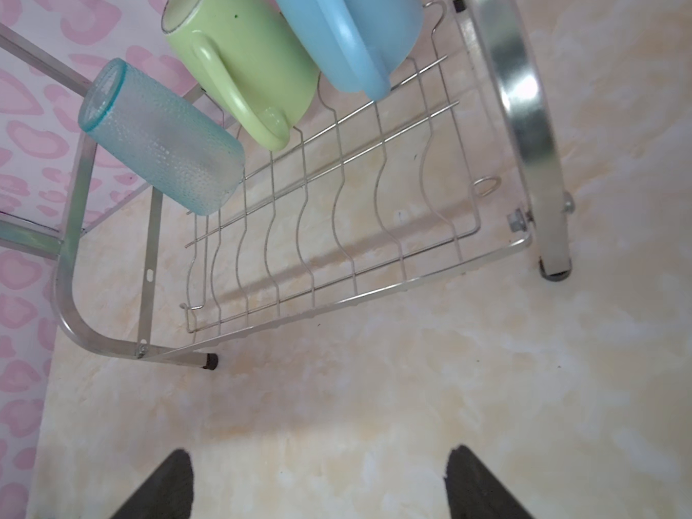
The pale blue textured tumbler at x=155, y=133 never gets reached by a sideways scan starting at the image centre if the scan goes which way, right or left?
right

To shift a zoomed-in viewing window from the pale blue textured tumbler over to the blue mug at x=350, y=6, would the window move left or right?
right

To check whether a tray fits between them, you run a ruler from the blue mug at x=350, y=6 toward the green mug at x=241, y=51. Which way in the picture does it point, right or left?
left

